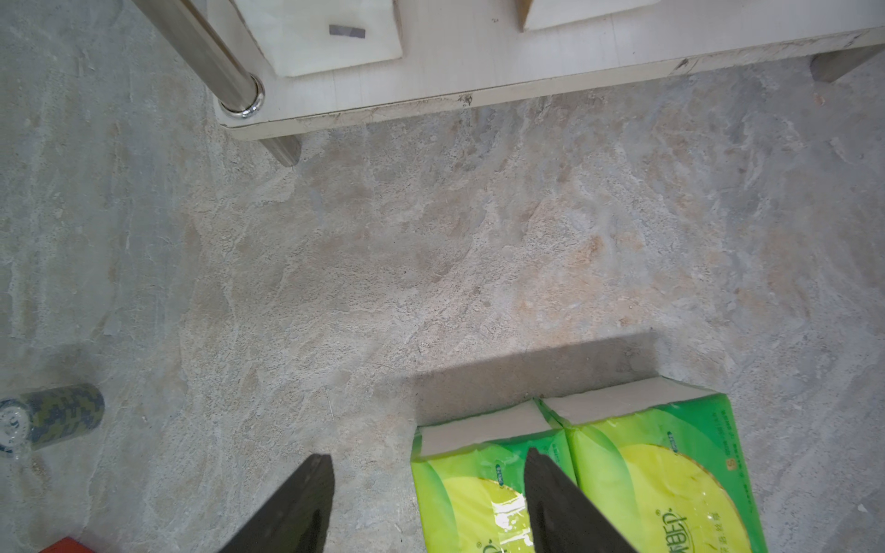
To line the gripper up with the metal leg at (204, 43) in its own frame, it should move 115mm to the left and 122mm up.
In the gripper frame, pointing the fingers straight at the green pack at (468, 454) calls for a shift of 22mm to the right and 74mm down.
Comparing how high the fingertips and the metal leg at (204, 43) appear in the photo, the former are lower.
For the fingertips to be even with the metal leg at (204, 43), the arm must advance 133mm.
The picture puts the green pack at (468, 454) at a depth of 181mm.
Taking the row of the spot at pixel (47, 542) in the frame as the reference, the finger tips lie above it.
